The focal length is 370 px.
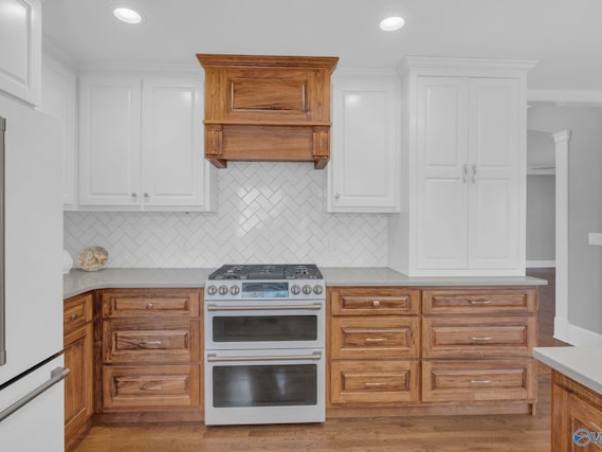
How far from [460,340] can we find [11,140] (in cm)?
258

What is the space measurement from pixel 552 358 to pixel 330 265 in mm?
2057

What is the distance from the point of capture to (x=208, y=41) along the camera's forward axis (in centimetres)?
236

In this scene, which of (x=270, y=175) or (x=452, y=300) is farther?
(x=270, y=175)

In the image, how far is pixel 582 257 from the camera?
3.86 metres

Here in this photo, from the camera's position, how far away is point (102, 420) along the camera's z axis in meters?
2.39

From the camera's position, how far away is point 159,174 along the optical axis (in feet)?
8.83

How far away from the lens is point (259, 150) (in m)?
2.58

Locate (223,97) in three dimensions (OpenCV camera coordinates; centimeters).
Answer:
(-53, -88, 253)

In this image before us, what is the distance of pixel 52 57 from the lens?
2.39 meters

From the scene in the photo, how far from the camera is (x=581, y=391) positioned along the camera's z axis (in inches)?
39.8

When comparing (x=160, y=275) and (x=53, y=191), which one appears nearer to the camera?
(x=53, y=191)

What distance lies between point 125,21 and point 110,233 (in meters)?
1.60

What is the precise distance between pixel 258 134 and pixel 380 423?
210 cm

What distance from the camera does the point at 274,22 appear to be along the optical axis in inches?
83.8

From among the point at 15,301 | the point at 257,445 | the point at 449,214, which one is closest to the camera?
the point at 15,301

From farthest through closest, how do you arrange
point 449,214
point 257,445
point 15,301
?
1. point 449,214
2. point 257,445
3. point 15,301

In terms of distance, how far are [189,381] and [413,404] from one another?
1473mm

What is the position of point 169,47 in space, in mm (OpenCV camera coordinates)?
(-863, -1176, 2422)

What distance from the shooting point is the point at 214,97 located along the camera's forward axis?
2.53 metres

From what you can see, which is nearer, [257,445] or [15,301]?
[15,301]

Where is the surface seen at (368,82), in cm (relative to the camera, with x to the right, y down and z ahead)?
(50, -107, 275)

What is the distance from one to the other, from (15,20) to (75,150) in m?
1.30
